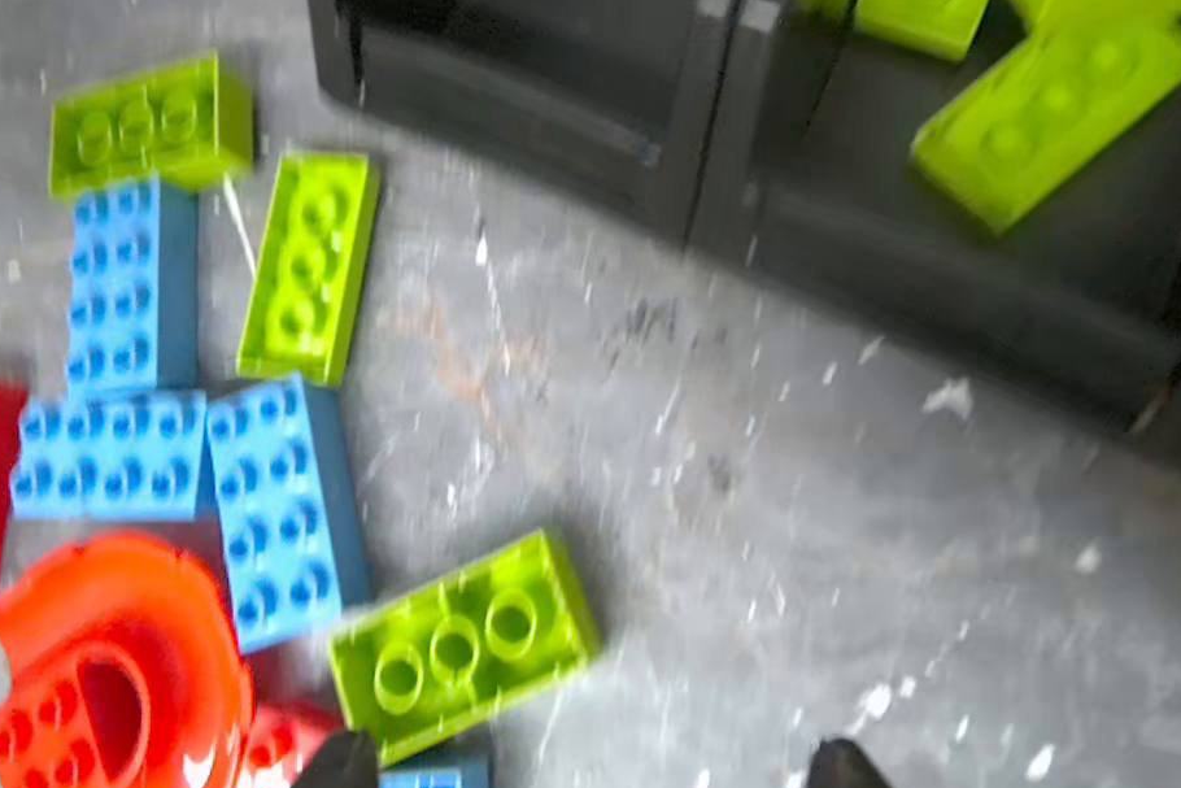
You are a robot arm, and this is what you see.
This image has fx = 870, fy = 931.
Pushing the blue brick at x=295, y=560 in a straight line until it touches the green brick at x=484, y=636: which way does the blue brick at x=295, y=560 travel in the camera's view, left or right? Answer: Right
If the green brick at x=484, y=636 tows the blue brick at x=295, y=560 behind it, which way is the pair heading in the image, left or right? Answer: Right
